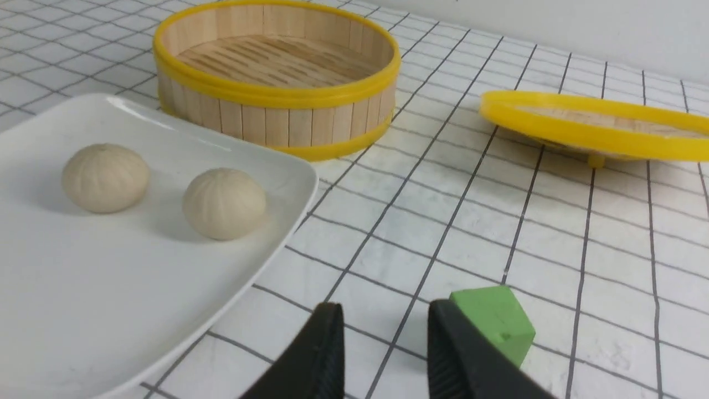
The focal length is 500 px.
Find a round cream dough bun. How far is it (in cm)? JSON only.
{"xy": [107, 170], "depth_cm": 32.2}
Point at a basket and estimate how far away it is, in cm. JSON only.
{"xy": [279, 68], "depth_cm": 50.8}
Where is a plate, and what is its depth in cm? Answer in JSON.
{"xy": [119, 286], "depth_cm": 29.4}
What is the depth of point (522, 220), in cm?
39.2
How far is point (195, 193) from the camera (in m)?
0.32
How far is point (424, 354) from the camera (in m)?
0.28
